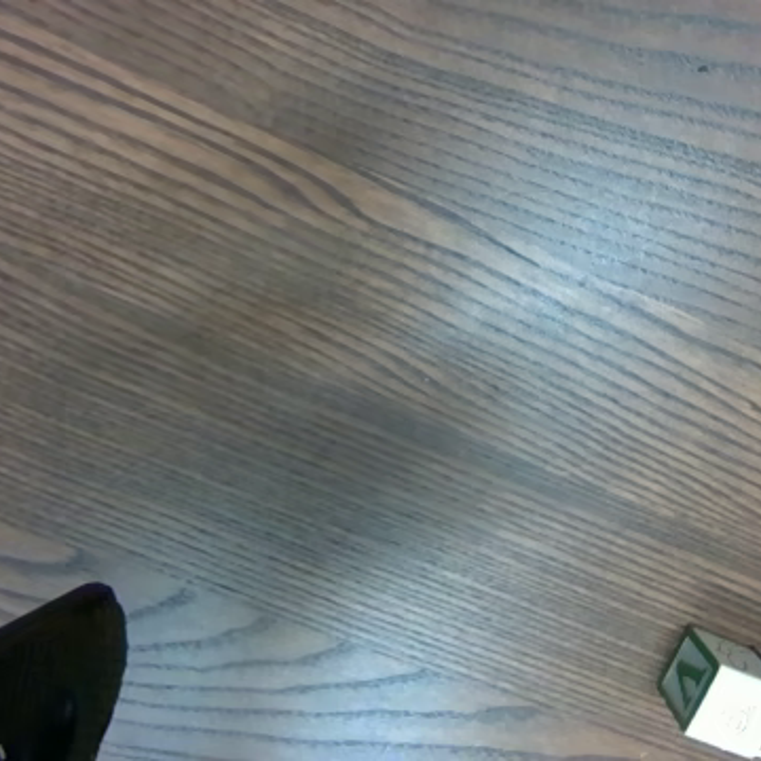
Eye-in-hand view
Query: Fingertips: closer than 99 mm to the block @ (x=721, y=690)? (yes/no)
Result: no
